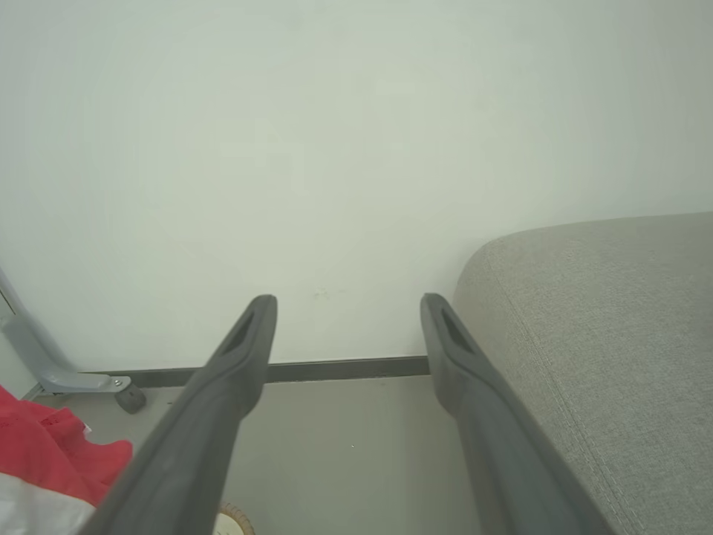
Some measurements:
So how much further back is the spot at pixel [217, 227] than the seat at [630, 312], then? 0.33 metres
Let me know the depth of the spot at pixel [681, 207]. 0.54 metres
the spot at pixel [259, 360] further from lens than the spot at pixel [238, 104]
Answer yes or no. no
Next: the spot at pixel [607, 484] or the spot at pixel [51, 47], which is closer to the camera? the spot at pixel [607, 484]
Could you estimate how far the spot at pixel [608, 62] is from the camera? 0.47 metres
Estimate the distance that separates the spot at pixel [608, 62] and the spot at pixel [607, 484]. 0.51 metres
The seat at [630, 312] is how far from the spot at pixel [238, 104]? 0.55 metres
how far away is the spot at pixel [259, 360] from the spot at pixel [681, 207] 0.71 metres
